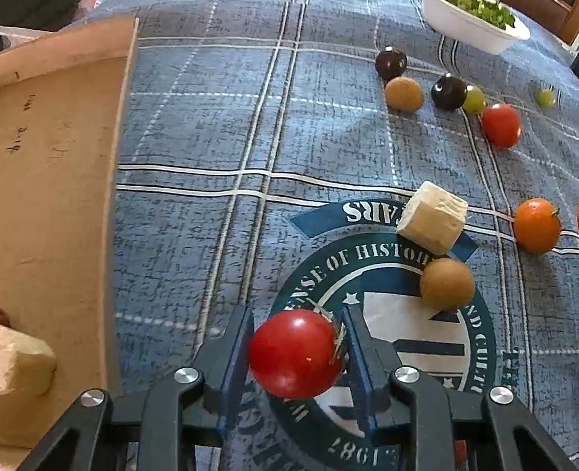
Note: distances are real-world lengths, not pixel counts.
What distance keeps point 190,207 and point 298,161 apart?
0.212 ft

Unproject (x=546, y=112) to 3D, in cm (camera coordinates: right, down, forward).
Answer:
(28.2, -13.3, 24.8)

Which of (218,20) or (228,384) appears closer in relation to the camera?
(228,384)

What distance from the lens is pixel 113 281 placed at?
0.457 ft

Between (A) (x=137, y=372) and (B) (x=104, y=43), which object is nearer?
(A) (x=137, y=372)

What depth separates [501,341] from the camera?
0.137m

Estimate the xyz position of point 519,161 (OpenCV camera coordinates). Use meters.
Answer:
(0.181, -0.057, 0.200)

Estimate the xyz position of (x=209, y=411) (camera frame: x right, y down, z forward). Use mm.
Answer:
(-21, 45, 72)

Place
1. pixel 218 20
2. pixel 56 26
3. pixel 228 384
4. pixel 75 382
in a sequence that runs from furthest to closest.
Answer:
pixel 56 26 → pixel 218 20 → pixel 75 382 → pixel 228 384

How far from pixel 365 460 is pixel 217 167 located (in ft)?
0.543

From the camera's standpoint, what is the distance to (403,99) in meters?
0.201

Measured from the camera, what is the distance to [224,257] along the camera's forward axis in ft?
0.489

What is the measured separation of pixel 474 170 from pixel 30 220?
282 millimetres

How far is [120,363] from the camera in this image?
121 millimetres

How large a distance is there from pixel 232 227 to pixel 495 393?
0.432ft

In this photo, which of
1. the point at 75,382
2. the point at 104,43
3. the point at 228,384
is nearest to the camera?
the point at 228,384

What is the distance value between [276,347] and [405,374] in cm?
4.3

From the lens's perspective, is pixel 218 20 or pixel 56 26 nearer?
pixel 218 20

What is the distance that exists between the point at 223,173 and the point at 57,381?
140mm

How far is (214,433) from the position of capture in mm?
67

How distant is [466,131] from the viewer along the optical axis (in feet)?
0.688

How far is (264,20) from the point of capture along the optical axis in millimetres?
252

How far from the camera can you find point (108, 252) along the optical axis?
0.118m
